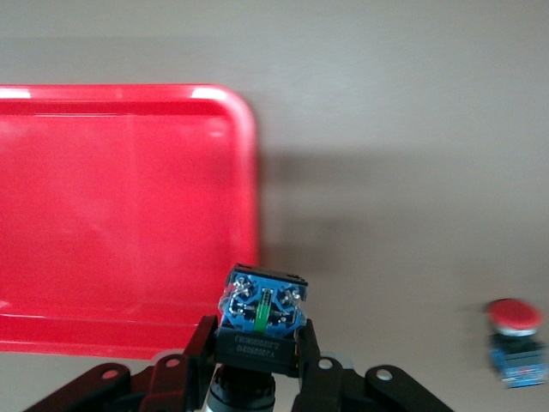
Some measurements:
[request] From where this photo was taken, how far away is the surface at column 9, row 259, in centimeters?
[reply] 35.4 centimeters or so.
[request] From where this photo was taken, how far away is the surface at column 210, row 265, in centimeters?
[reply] 33.8 centimeters or so.
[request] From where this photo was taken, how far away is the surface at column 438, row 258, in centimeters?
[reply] 32.0 centimeters or so.
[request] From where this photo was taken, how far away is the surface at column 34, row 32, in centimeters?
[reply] 29.4 centimeters or so.
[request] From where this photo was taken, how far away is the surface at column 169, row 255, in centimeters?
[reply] 33.8 centimeters or so.
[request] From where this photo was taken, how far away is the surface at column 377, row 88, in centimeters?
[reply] 28.5 centimeters or so.
